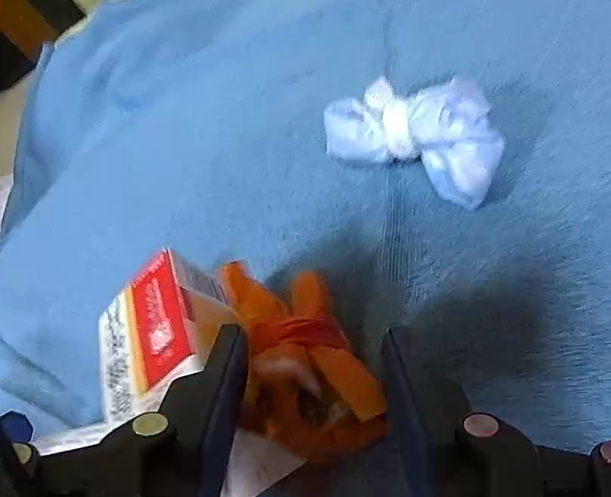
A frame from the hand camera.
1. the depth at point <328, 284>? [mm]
approximately 180 mm
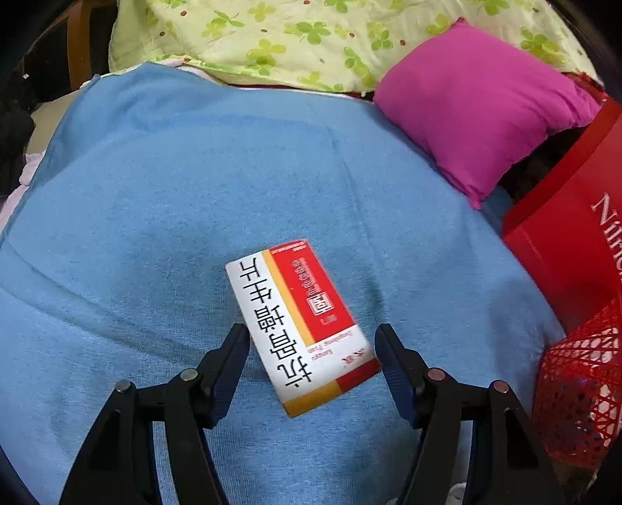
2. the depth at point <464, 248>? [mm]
approximately 229 mm
